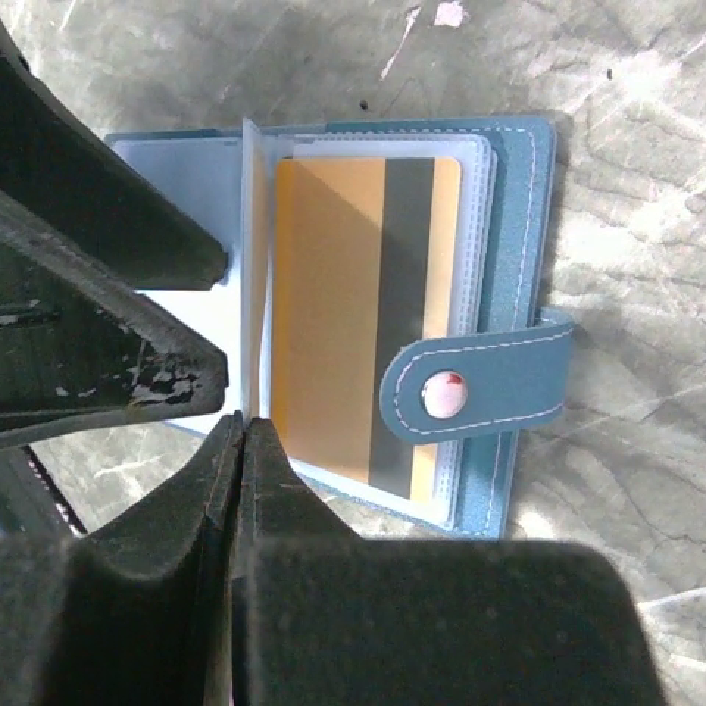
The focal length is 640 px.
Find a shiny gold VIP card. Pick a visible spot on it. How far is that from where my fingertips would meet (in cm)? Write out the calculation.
Where the fingertips would meet: at (245, 430), depth ≈ 14.9 cm
Shiny gold VIP card: at (365, 221), depth ≈ 16.1 cm
Ahead = object depth - fingertip depth = 16.1 - 14.9 = 1.2 cm
Right of the fingertips ≈ 3.0 cm
Down from the fingertips ≈ -5.1 cm
Total distance = √(ahead² + right² + down²) = √(1.2² + 3.0² + (-5.1)²) = 6.0 cm
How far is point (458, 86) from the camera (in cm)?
15.1
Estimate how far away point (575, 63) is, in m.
0.134
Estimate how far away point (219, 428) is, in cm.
13.3
